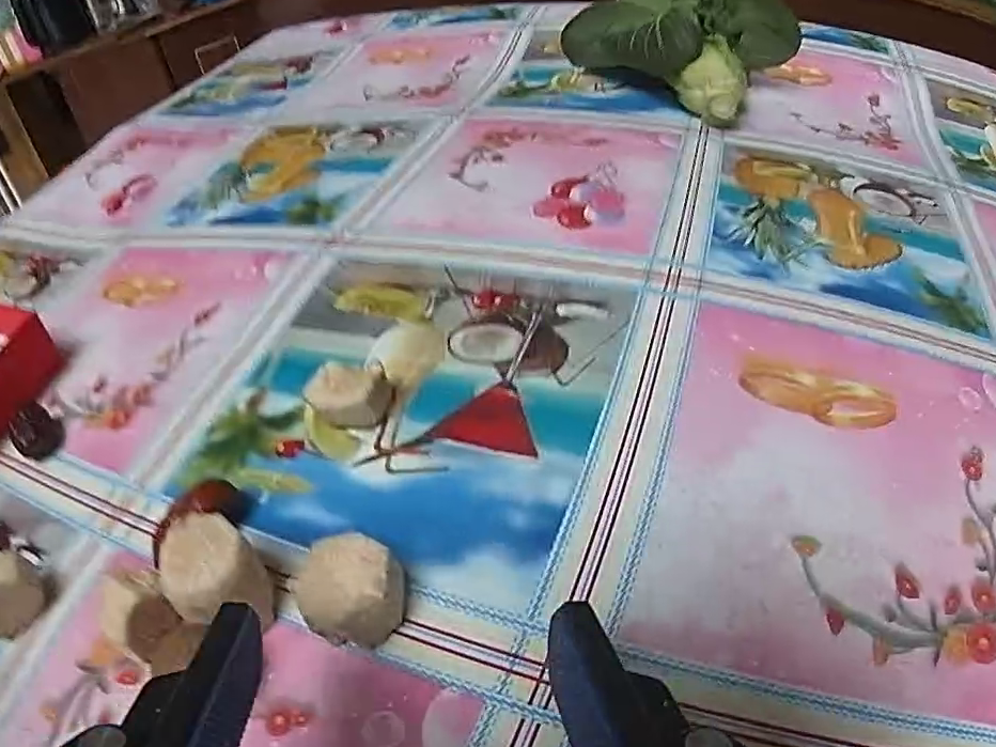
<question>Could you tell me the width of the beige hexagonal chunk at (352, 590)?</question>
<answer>0.026 m</answer>
